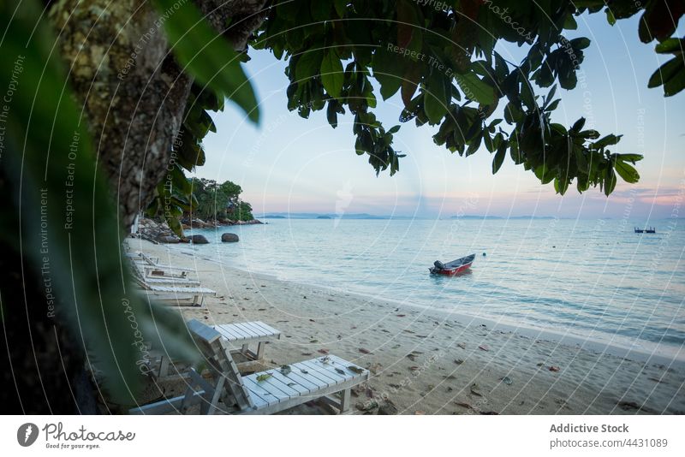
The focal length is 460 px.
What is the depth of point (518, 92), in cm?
294.5
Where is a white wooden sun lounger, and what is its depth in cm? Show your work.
Location: (258, 384)
Edges: (129, 412), (367, 379)
Apparent size = sqrt((367 - 129)**2 + (412 - 379)**2) = 240 px
Physical size ~ 177.5 cm
Depth = focal length * physical size / apparent size = 460 * 177.5 / 240 = 340.2 cm
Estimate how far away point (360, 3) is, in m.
2.832
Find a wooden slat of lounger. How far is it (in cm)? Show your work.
Location: (292, 382)
Edges: (271, 373), (311, 391)
Apparent size = sqrt((311 - 271)**2 + (391 - 373)**2) = 44 px
Physical size ~ 32.9 cm
Depth = focal length * physical size / apparent size = 460 * 32.9 / 44 = 344.0 cm
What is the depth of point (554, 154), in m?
2.960
